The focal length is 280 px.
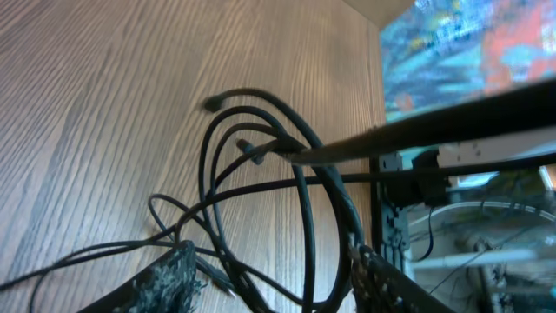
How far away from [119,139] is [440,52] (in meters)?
0.98

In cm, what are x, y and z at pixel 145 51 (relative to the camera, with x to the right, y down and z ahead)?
(-19.2, -15.1, 40.4)

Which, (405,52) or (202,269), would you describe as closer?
(202,269)

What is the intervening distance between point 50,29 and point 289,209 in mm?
393

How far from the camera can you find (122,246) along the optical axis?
30.2 centimetres

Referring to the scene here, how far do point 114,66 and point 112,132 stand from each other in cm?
9.7

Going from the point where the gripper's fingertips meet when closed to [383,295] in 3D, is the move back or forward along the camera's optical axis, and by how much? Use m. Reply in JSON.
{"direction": "back", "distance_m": 0.025}

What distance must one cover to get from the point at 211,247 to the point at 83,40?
0.31m

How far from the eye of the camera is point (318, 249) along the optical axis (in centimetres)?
43.4

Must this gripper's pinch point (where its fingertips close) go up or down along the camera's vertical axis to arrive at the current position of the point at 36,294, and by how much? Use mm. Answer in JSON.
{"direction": "down", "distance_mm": 91}

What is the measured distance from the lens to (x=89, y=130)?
32.8 centimetres

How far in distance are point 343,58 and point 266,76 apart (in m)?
0.26

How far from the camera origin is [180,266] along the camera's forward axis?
0.08 meters

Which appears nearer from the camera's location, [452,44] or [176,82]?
[176,82]

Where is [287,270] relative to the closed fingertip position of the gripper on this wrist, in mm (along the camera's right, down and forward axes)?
(13, 125, 299)

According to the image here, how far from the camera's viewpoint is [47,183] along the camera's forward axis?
0.29 meters

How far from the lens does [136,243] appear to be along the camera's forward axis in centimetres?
31.1

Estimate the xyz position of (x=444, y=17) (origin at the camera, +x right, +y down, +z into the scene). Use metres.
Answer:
(0.482, -0.405, 0.814)

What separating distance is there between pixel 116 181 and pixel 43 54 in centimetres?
17.7

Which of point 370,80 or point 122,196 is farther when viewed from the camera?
point 370,80

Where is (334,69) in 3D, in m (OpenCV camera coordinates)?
(0.127, -0.199, 0.640)

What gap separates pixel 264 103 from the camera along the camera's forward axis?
490 millimetres

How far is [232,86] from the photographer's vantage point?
464 millimetres

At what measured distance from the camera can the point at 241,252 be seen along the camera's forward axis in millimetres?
370

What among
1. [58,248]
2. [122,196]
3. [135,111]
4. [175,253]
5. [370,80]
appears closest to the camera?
[175,253]

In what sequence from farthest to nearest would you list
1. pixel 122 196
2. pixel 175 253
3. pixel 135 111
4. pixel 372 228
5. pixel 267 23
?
pixel 267 23 > pixel 372 228 > pixel 135 111 > pixel 122 196 > pixel 175 253

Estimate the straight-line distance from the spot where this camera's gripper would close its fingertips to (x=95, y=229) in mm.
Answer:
281
